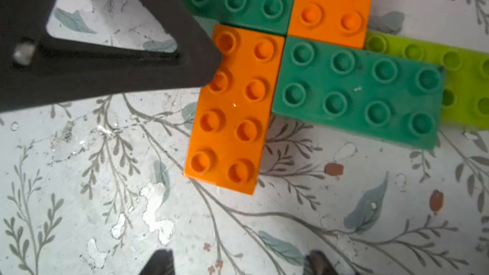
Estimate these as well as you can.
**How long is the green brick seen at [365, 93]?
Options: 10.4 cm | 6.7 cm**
6.7 cm

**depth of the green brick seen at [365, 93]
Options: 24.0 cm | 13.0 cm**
13.0 cm

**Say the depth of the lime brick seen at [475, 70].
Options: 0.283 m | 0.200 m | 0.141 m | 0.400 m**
0.141 m

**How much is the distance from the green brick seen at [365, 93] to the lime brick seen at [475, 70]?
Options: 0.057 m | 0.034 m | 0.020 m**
0.057 m

